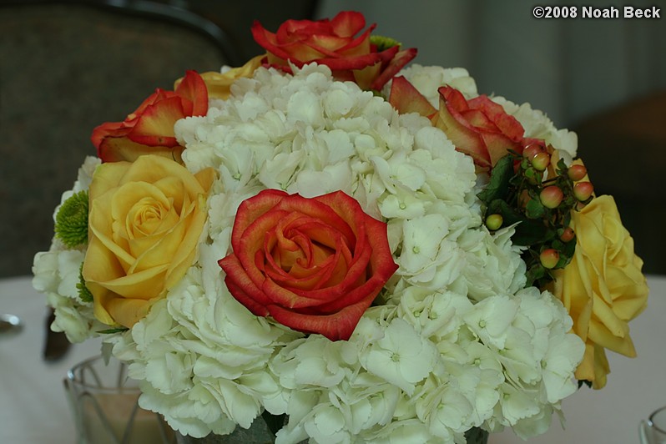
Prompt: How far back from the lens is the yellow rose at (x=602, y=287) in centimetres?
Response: 64.2 centimetres

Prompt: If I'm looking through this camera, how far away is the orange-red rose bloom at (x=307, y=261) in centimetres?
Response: 57.3 centimetres

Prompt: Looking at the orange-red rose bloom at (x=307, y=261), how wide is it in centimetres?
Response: 7.1 centimetres

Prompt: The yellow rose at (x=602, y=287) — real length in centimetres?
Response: 9.6 centimetres

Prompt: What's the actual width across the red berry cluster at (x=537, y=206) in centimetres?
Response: 5.2 centimetres

